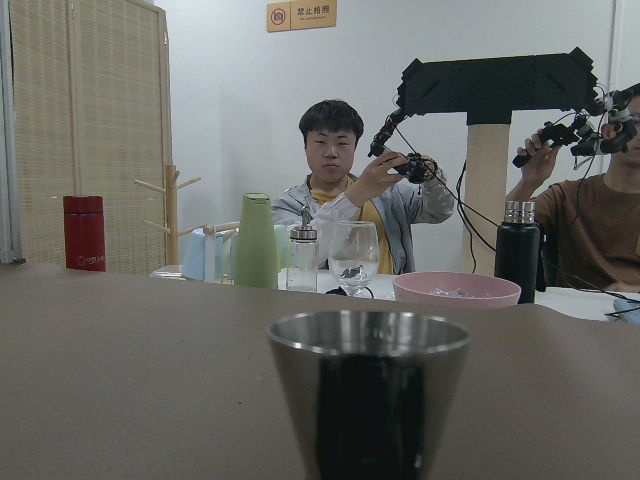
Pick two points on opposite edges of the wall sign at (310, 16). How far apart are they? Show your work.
Physical size: about 39.7 cm
Endpoints: (266, 16), (336, 16)
Size in pixels = 336 - 266 = 70 px
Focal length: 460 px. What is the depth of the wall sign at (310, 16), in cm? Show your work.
Depth = focal length * physical size / size in pixels = 460 * 39.7 / 70 = 260.9 cm
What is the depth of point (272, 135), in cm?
262.7
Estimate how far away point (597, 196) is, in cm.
148.5
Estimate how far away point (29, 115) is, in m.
1.38
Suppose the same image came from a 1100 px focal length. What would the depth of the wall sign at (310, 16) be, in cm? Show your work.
Depth = focal length * physical size / size in pixels = 1100 * 39.7 / 70 = 623.9 cm
